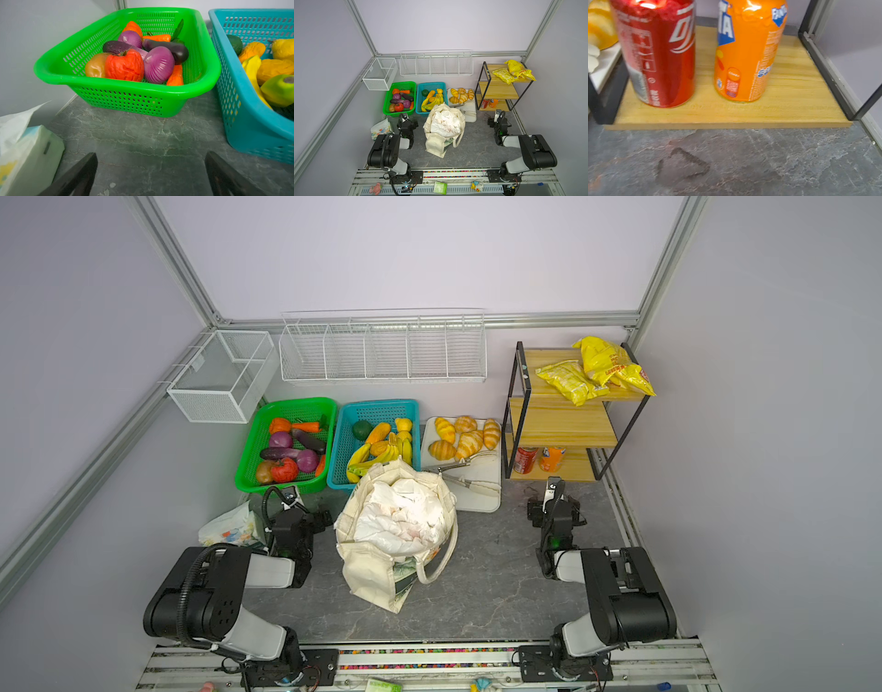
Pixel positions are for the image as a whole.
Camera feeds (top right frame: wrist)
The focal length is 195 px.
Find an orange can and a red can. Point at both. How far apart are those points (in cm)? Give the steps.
Orange can: pixel (750, 40), depth ≈ 17.3 cm
Red can: pixel (657, 37), depth ≈ 14.9 cm
Difference across the image ≈ 7.2 cm
Depth difference = 17.3 - 14.9 = 2.4 cm
Total distance = sqrt(difference across the image^2 + depth difference^2) = sqrt(7.2^2 + 2.4^2) = 7.6 cm
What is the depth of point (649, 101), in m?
0.195
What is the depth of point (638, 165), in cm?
18.0
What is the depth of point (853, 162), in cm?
22.7
